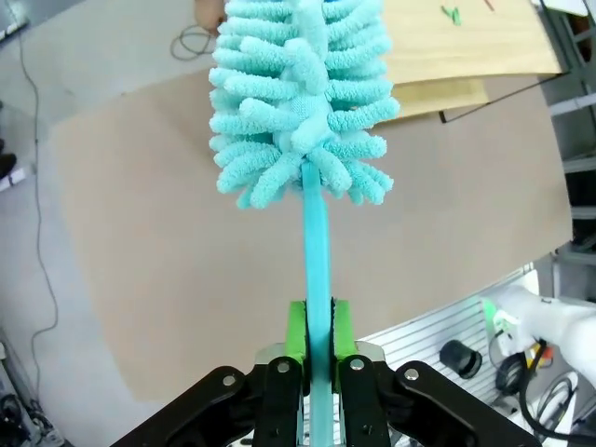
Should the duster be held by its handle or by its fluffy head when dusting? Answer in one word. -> Handle
I need to know: is the surface at (x=480, y=20) nearer the camera than the surface at (x=60, y=69) is? Reply YES or NO. -> YES
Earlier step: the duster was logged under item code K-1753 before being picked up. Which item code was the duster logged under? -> The duster was logged under item code K-1753.
how far away is the slotted aluminium base plate at (x=438, y=336) from the camera in this shot
(in cm) -> 84 centimetres
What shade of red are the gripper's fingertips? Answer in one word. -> Green
Give the depth of the surface at (x=57, y=215) relative to the camera. (in cm) -> 131 centimetres
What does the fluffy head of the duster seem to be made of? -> Soft microfibre or chenille fabric
Between the surface at (x=581, y=144) and the slotted aluminium base plate at (x=438, y=336), what's the distance (cm)? -> 218 centimetres
